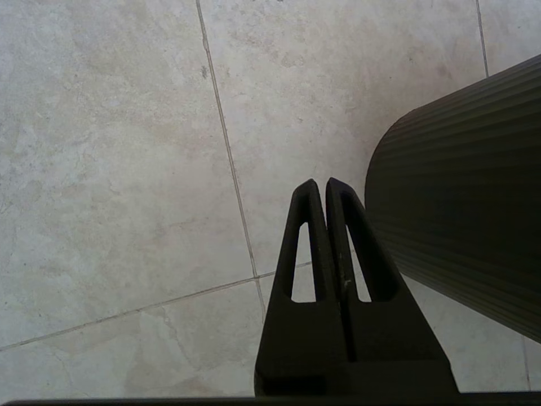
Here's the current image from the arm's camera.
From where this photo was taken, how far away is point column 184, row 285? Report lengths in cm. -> Looks like 33.8 cm.
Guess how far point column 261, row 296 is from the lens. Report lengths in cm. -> Looks like 36.0 cm.
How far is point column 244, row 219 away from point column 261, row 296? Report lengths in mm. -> Around 79 mm.
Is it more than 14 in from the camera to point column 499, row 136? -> no
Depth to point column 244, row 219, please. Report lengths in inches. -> The camera is 13.8 in from point column 244, row 219.
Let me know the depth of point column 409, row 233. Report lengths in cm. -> The depth is 28.9 cm.
